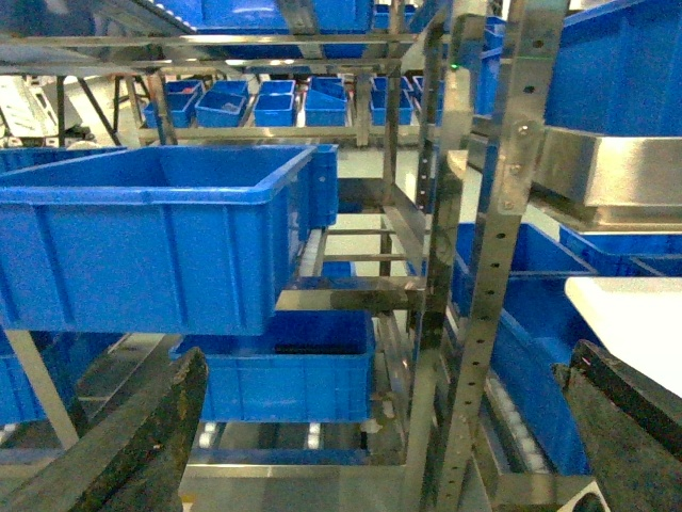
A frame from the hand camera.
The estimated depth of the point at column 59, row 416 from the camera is 778 millimetres.
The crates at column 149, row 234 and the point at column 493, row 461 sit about 672 millimetres from each other.
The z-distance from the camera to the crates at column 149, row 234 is 448 millimetres.
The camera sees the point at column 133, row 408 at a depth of 78 millimetres.
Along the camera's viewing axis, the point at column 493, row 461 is 760 millimetres out.
